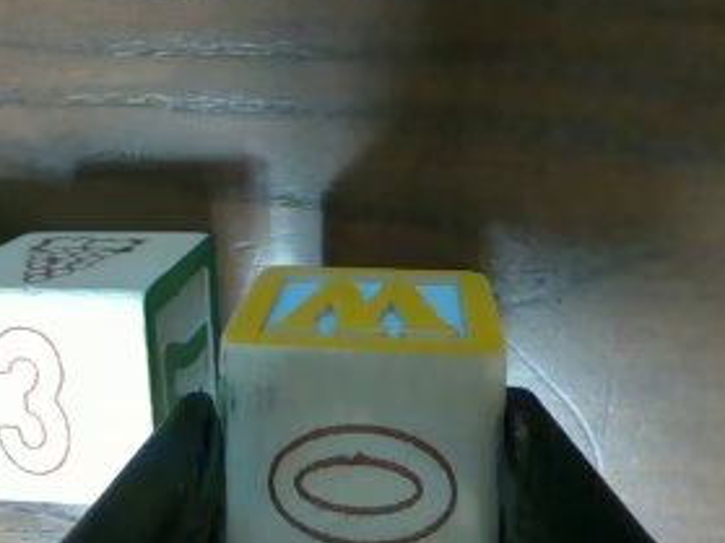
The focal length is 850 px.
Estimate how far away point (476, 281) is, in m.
0.102
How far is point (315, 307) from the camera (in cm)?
9.5
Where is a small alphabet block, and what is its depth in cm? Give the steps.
Pixel: (362, 346)
Edge pixels: (227, 439), (497, 447)
Span in the image = sqrt((497 - 227)^2 + (447 - 439)^2) = 270 px
True span: about 2.7 cm
Distance from the camera = focal length * true span / span in the image = 850 * 2.7 / 270 = 8.5 cm
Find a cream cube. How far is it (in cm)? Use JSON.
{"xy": [68, 326], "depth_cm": 10.3}
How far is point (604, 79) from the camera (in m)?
0.120
